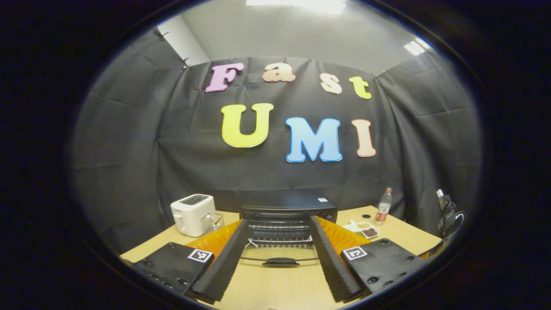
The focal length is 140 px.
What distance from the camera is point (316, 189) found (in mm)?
848

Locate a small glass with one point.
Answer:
(213, 222)

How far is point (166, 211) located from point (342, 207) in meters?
1.338

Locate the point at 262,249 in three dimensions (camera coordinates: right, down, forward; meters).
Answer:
(-0.053, 0.416, 0.435)

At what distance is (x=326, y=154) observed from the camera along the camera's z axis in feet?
2.832

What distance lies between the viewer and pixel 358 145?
873 mm

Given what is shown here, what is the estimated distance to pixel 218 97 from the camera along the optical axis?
865mm

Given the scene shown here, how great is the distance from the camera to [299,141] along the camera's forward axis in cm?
86.2

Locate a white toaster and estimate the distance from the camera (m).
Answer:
(191,214), 0.447 m

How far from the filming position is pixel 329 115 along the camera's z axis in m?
0.889

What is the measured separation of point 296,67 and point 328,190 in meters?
1.112

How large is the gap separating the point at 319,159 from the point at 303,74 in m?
0.772

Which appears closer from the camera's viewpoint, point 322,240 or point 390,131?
point 322,240

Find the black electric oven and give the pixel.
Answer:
(288, 208)

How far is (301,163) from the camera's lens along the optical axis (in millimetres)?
860

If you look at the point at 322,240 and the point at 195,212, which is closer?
the point at 322,240

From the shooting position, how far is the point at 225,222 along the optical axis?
2.168 ft

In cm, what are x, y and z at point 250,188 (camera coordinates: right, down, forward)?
(-16.0, 22.3, 84.5)

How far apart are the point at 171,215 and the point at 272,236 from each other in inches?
34.22
